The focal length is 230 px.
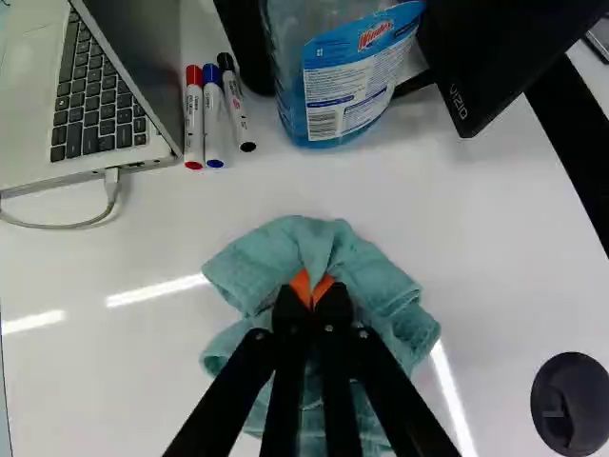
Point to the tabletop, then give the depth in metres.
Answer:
[114,382], 0.197 metres

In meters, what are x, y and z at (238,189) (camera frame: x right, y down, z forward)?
(-0.077, -0.048, 0.235)

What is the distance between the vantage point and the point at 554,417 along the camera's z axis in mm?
191

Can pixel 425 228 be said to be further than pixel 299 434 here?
Yes

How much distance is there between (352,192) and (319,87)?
10.1 centimetres

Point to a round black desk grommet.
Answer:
[571,404]

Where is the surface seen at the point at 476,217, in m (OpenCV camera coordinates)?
(0.165, -0.019, 0.229)

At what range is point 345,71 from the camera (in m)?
0.155

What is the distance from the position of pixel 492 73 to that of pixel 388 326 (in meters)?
0.198

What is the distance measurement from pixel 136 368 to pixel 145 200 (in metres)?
0.159

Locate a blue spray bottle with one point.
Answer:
(338, 87)

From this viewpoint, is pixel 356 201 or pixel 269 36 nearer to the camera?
pixel 269 36

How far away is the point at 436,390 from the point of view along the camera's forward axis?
196 mm

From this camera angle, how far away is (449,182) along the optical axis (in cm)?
23.7

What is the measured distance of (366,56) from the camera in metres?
0.150

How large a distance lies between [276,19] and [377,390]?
21.4 cm

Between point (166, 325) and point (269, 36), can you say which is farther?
point (166, 325)

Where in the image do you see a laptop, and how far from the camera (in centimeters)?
(94, 105), 24.0 centimeters

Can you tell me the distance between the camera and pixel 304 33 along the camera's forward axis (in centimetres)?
13.6

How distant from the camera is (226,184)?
0.236m

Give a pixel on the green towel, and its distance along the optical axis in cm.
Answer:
(385, 286), 18.1 cm

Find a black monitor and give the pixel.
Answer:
(515, 49)

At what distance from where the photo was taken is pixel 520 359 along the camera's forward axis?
0.660 ft
